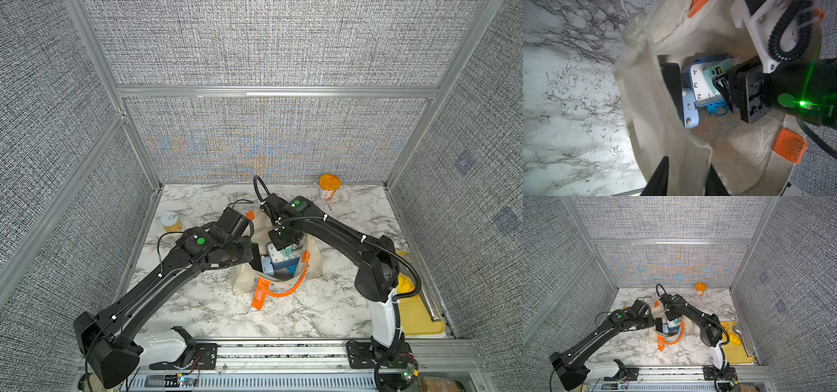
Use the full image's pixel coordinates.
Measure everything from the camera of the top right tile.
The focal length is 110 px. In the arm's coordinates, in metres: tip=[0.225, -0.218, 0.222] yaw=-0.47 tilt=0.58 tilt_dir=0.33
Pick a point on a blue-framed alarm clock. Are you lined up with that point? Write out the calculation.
Blue-framed alarm clock: at (697, 84)
Where the gripper would land: (650, 115)
Gap right in the image ≈ 0.099 m
Gap up in the image ≈ 0.073 m
Image right, in the arm's axes = (cos(yaw), sin(yaw)) = (cos(-0.47), sin(-0.47)) = (0.892, -0.453)
Image up, in the arm's axes = (-sin(yaw), cos(yaw)) = (0.453, 0.892)
Move = gap right * image right + gap up * image up = 0.099 * (0.892, -0.453) + 0.073 * (0.453, 0.892) = (0.121, 0.020) m
Target = tip + move = (0.225, -0.218) + (0.121, 0.020) = (0.346, -0.198) m
Distance to move = sqrt(0.121^2 + 0.020^2) = 0.123 m
Lined up (within 0.02 m)? 0.123 >= 0.02, so no
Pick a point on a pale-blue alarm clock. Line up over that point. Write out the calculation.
Pale-blue alarm clock: at (690, 110)
Where the gripper would land: (650, 115)
Gap right in the image ≈ 0.066 m
Gap up in the image ≈ 0.022 m
Image right, in the arm's axes = (cos(yaw), sin(yaw)) = (cos(-0.47), sin(-0.47)) = (0.892, -0.453)
Image up, in the arm's axes = (-sin(yaw), cos(yaw)) = (0.453, 0.892)
Move = gap right * image right + gap up * image up = 0.066 * (0.892, -0.453) + 0.022 * (0.453, 0.892) = (0.069, -0.010) m
Target = tip + move = (0.225, -0.218) + (0.069, -0.010) = (0.294, -0.228) m
Distance to move = sqrt(0.069^2 + (-0.010)^2) = 0.070 m
Lined up already (within 0.02 m)? 0.070 >= 0.02, so no
